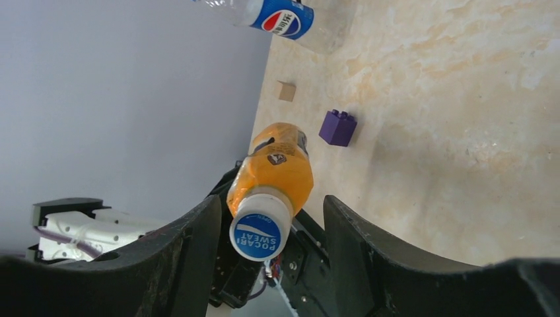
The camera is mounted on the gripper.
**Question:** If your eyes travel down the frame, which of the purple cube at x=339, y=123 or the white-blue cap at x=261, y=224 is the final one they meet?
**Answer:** The white-blue cap.

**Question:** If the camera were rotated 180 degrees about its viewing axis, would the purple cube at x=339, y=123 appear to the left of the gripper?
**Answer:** Yes.

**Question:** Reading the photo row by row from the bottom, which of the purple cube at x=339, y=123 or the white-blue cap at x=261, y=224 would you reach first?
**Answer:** The white-blue cap.

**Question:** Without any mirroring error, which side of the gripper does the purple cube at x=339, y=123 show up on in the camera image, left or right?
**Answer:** Right.

